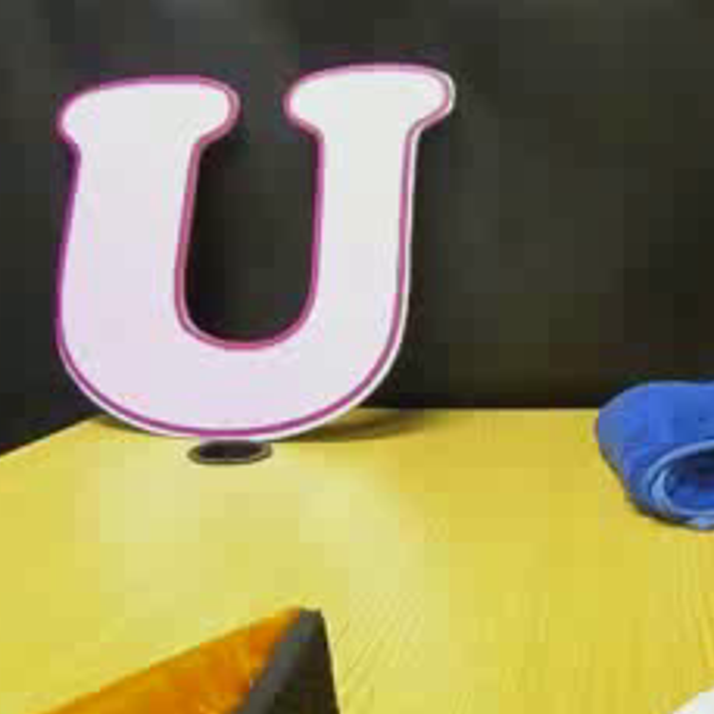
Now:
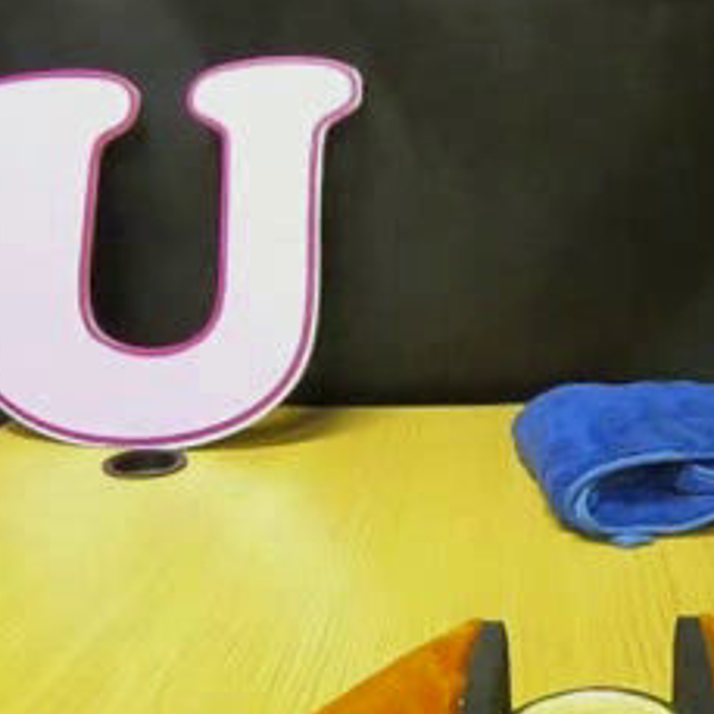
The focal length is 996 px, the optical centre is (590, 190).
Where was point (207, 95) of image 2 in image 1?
[303, 100]
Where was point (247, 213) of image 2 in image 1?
[341, 214]
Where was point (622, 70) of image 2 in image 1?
[710, 76]
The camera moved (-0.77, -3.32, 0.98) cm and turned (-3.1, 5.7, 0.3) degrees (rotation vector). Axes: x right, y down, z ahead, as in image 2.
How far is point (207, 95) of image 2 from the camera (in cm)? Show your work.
Same point in image 1: (303, 100)
Lens distortion: too large to triangulate
Estimated depth ≈ 64.1 cm
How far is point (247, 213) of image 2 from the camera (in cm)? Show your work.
Same point in image 1: (341, 214)
Lens distortion: too large to triangulate
Estimated depth ≈ 63.1 cm
